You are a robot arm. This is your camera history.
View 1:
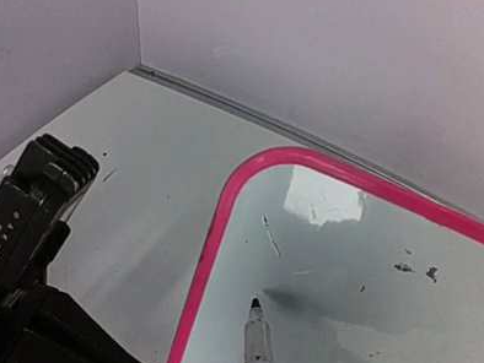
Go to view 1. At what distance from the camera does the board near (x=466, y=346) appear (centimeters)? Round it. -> about 13 cm
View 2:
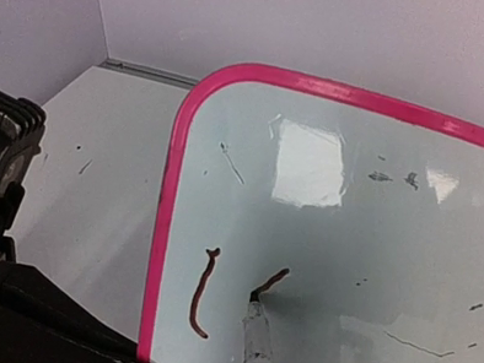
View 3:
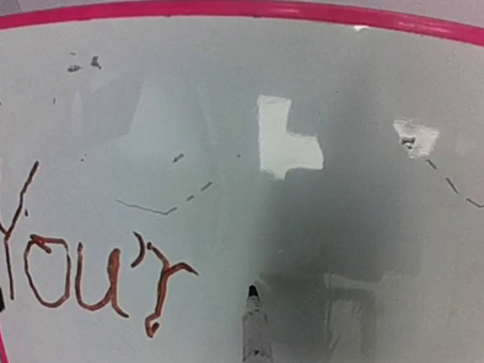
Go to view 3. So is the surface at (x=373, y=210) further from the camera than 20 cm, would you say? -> no
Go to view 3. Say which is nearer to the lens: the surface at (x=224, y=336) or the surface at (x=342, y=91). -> the surface at (x=342, y=91)
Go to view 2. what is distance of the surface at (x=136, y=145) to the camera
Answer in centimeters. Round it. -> about 52 cm
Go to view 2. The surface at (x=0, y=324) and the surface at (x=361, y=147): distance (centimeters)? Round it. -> about 14 cm
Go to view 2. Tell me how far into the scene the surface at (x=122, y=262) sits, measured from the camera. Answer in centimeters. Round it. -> about 40 cm
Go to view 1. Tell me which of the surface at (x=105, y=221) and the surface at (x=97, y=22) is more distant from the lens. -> the surface at (x=97, y=22)
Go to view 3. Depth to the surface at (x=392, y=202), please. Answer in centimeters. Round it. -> about 13 cm
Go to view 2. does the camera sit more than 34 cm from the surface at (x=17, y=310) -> no
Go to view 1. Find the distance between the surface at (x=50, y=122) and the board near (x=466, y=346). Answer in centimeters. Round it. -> about 60 cm
